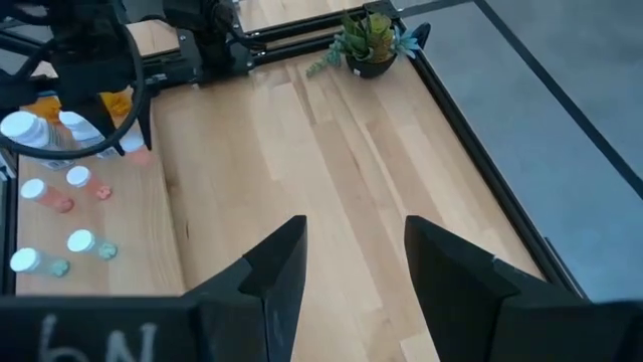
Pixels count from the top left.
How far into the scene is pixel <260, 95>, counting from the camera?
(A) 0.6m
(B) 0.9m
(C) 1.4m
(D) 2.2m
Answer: (A)
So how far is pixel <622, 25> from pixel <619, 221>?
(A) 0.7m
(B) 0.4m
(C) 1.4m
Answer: (C)
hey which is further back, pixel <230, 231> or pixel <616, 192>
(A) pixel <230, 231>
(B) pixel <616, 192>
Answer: (B)
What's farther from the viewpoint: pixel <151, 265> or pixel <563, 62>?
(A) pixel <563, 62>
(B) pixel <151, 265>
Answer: (A)
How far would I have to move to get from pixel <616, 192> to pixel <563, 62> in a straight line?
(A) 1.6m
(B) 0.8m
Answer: (B)
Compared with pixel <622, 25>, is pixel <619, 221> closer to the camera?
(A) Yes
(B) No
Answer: (A)
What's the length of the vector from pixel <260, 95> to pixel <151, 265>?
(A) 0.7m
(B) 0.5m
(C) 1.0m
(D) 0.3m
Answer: (D)
